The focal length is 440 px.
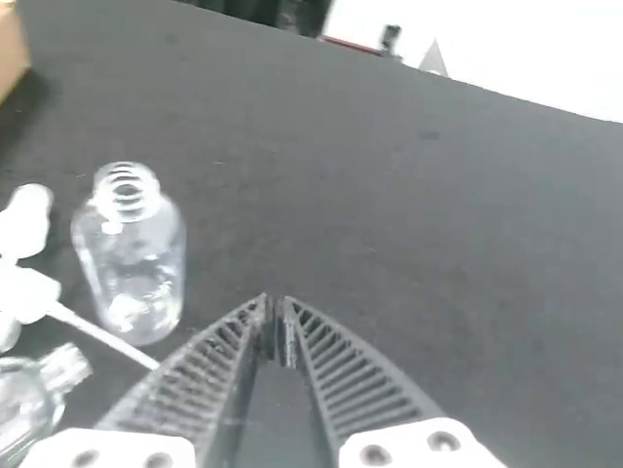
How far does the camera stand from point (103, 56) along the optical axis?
1.118ft

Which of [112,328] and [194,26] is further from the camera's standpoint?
[194,26]

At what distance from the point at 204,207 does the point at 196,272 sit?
0.048m

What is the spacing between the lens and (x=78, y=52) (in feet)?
1.107

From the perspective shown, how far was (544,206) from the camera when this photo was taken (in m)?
0.359

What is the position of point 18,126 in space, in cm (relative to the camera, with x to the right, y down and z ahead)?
(-18.7, -6.8, 28.7)

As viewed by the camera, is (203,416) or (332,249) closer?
(203,416)

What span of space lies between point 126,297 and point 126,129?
0.496 ft

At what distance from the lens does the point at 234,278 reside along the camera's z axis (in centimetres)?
26.2

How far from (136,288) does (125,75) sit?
0.677 ft

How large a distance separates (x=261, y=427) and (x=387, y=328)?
0.310ft

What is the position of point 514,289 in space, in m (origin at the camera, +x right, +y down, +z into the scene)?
(0.145, 0.040, 0.305)

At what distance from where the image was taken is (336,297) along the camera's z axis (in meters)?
0.270

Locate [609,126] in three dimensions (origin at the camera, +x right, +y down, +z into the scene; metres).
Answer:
(0.311, -0.106, 0.447)

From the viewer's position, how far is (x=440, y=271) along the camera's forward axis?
299 mm

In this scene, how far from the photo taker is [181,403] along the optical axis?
8.7 centimetres

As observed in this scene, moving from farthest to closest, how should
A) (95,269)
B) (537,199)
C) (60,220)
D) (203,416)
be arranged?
(537,199)
(60,220)
(95,269)
(203,416)

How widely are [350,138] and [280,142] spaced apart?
0.194ft

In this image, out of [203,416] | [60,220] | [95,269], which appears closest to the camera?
[203,416]

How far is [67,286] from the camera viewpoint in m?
0.237

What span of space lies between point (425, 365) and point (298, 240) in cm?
10.9

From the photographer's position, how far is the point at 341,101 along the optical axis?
0.375 metres
